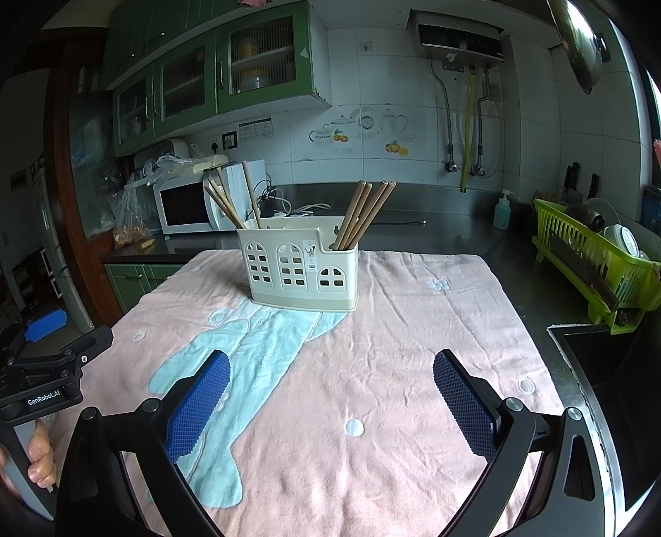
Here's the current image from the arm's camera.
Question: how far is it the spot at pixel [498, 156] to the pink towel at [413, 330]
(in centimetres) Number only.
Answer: 100.9

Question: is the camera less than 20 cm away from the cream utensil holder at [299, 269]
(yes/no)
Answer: no

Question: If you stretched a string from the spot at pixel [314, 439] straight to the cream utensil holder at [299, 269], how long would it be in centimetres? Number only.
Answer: 25.1

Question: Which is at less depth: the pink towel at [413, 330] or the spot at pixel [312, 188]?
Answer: pink towel at [413, 330]

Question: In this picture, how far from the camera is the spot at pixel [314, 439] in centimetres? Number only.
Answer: 22.8

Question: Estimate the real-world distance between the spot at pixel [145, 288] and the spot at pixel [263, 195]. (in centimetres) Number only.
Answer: 66.3

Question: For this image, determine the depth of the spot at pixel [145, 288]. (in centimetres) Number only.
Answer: 90.8

